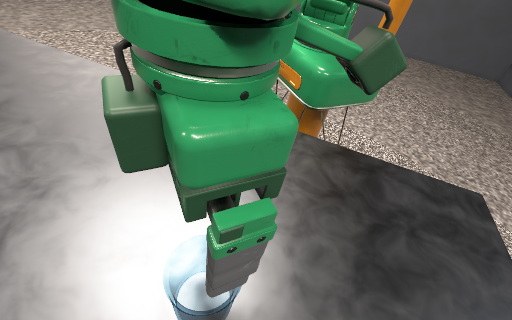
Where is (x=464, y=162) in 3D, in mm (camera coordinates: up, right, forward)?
(-20, 1704, 2000)

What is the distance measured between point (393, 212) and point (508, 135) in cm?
312.5

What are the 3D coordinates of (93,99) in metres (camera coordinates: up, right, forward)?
(0.125, -0.337, 0.507)

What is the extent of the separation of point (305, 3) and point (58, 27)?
10.181 feet

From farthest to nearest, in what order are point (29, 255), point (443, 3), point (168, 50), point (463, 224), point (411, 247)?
point (443, 3), point (463, 224), point (411, 247), point (29, 255), point (168, 50)

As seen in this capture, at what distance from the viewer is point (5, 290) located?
9.97 inches

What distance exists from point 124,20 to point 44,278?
0.319 metres

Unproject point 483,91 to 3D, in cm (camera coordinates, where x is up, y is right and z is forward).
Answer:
(92.5, 307.2, 330.4)

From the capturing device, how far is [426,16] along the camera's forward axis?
350.9 centimetres

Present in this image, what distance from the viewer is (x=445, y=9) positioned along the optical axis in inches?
133.68

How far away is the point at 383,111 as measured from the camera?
2418 mm

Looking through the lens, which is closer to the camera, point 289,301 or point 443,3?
point 289,301

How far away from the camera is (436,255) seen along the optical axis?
36.8cm

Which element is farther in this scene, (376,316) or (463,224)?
(463,224)

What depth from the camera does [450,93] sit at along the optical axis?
3.057 meters

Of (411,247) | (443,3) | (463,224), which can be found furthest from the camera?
(443,3)

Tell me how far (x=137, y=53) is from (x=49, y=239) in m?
0.320

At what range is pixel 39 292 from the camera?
0.257m

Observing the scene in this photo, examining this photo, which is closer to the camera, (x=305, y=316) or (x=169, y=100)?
(x=169, y=100)

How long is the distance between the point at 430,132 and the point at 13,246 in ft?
9.080

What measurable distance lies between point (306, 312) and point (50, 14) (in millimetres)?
3986

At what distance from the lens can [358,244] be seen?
360 mm

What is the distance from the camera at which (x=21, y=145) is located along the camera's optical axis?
0.392 m
